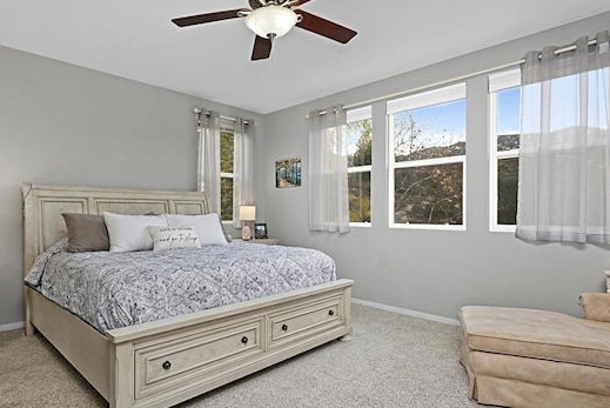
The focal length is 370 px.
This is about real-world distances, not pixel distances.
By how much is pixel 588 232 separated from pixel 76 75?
489 cm

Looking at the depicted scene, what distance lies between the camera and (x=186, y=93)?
470cm

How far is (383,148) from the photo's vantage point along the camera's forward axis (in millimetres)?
4367

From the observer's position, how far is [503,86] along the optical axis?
348cm

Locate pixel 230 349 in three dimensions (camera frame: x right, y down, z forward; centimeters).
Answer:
(-47, 93, 228)

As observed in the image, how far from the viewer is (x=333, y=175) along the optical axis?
4.68 meters

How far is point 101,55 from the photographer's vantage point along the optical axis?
358 centimetres

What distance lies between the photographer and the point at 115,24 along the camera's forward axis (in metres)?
2.99

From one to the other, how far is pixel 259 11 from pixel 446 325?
325 cm

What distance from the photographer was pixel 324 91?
4744 mm

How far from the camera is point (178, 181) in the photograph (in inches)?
182

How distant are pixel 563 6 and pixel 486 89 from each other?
83 cm

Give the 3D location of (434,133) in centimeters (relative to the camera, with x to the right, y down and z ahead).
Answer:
(140, -76, 410)

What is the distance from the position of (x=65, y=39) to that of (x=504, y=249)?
438 cm

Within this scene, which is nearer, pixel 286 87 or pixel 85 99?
pixel 85 99

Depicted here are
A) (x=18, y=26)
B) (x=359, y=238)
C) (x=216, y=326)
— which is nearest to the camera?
(x=216, y=326)

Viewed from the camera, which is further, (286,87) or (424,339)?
(286,87)

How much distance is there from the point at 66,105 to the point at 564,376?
15.2ft

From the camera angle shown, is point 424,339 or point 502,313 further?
point 424,339

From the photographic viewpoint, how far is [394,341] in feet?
10.4

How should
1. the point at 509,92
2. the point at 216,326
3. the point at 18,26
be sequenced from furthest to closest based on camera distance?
the point at 509,92
the point at 18,26
the point at 216,326

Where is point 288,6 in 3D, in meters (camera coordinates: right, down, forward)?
(-0.10, -1.16, 2.21)

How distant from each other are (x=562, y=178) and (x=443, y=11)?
162 centimetres
